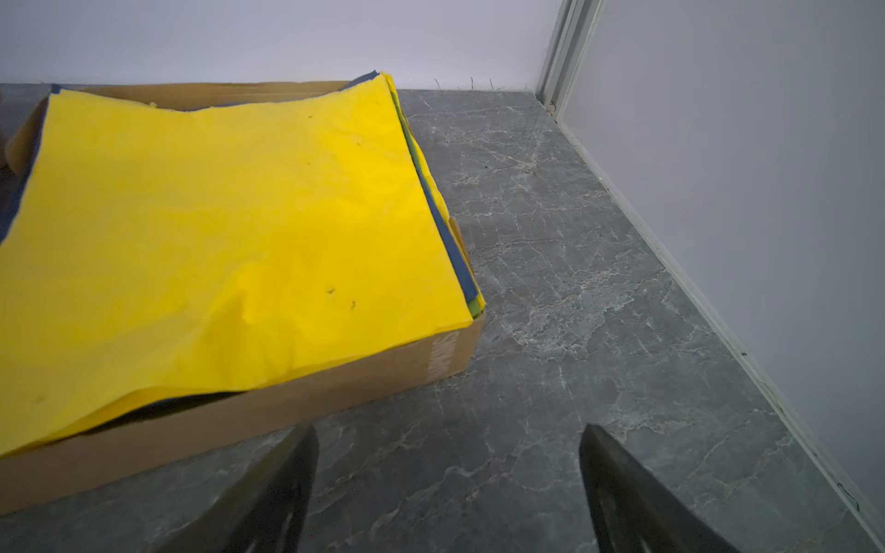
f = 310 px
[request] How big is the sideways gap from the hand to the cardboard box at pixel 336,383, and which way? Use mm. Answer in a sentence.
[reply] The left/right gap between the gripper fingers and the cardboard box at pixel 336,383 measures 45 millimeters left.
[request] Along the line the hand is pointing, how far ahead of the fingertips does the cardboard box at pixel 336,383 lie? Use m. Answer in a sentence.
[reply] In the gripper's forward direction, the gap from the tips to the cardboard box at pixel 336,383 measures 0.03 meters.
